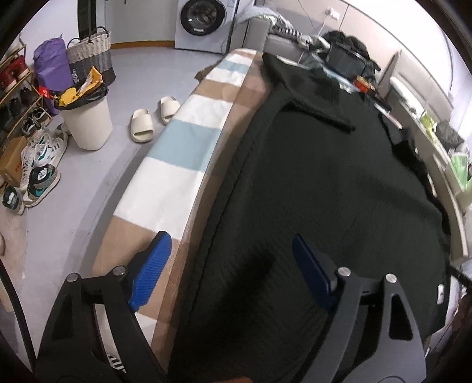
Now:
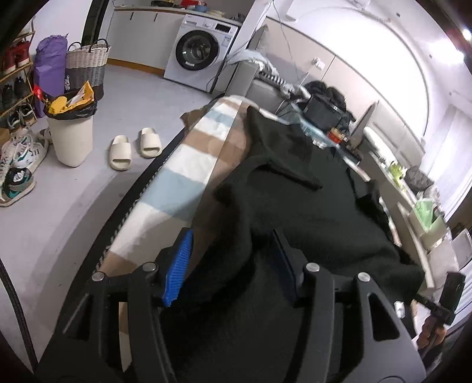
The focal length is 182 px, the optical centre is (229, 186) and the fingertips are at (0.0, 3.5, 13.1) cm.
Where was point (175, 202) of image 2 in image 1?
[188, 152]
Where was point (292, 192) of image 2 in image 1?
[324, 134]
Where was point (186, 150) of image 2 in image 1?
[198, 99]
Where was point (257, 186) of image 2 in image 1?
[283, 127]
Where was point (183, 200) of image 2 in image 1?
[197, 149]
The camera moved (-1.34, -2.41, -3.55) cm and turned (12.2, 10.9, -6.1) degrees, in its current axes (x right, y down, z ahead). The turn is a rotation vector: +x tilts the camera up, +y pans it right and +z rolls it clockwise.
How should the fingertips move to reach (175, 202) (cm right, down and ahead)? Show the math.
Same point in image 1: (188, 152)
Lens distortion: small
Without the rotation = (188, 152) rotated by (-12.2, -10.9, 6.1) degrees = (153, 184)
Disparity in x = 153 - 175 = -22 px
Pixels from centre = 153 - 229 = -76 px
Depth = (focal length × move right - pixels from centre × move ahead) / disparity = (182 × (-1.34) - (-76) × (-3.55)) / (-22) = (-243.88 - 269.8) / (-22) = -513.68 / (-22) = 23.3 cm
Right of the camera ≈ -7.2 cm
Down from the camera ≈ 2.1 cm
Offset = (right, down, depth) - fingertips = (-7.2, 2.1, 23.3) - (0.0, 3.5, 13.1) = (-7.2, -1.4, 10.2) cm
Is that point where the fingertips would close? no
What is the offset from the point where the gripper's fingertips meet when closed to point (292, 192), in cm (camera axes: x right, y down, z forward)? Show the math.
Same point in image 1: (324, 134)
Lens distortion: too large to triangulate
Depth ≈ 31.5 cm
Right of the camera ≈ 11.4 cm
Down from the camera ≈ 1.2 cm
Offset = (right, down, depth) - fingertips = (11.4, 1.2, 31.5) - (0.0, 3.5, 13.1) = (11.4, -2.3, 18.4) cm
Is that point where the fingertips would close? no
